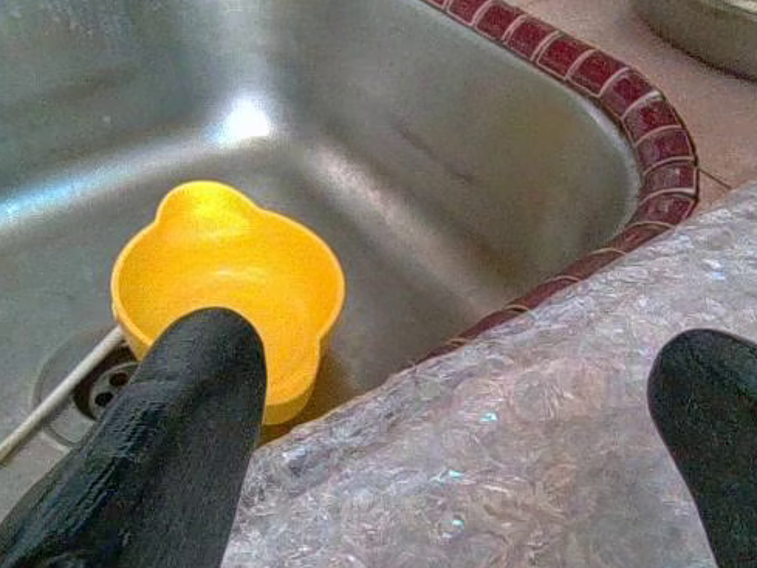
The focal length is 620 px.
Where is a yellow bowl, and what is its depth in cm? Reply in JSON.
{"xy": [214, 251], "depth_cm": 31.6}
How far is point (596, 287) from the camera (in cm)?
15.1
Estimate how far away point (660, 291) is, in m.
0.15
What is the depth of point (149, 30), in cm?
35.1
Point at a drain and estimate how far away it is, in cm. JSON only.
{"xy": [93, 395], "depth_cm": 31.3}
